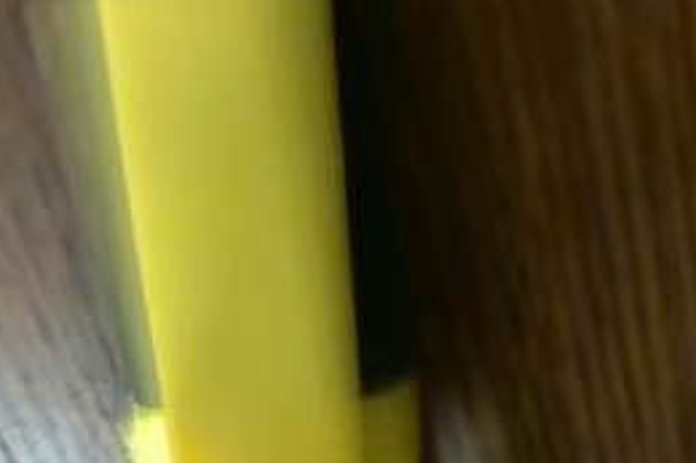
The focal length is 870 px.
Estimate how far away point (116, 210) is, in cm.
6.5
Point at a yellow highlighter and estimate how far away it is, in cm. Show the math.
Position in the image: (274, 426)
Endpoints: (133, 423), (401, 369)
Size in the image = √((401 - 133)² + (423 - 369)²) = 273 px
Real size ≈ 2.3 cm
Distance from the camera = focal length × real size / size in the image = 870 × 2.3 / 273 = 7.3 cm
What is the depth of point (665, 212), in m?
0.078
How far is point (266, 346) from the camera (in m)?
0.067
